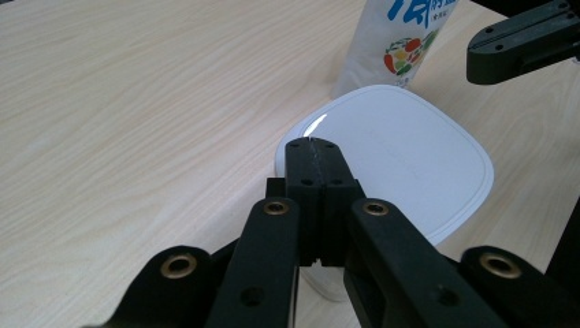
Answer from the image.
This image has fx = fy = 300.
Compute the depth of pixel (356, 249) in camera coordinates.
Answer: About 76 mm.
Compute the depth of pixel (360, 217) in camera coordinates.
Answer: About 72 mm.
Compute the depth of pixel (74, 107) in camera coordinates.
Answer: About 276 mm.
Compute the depth of pixel (467, 213) in camera coordinates.
Answer: About 114 mm.
Compute the depth of pixel (132, 89) in camera coordinates.
Answer: About 293 mm.
Compute the depth of pixel (404, 41) in camera coordinates.
Answer: About 235 mm.
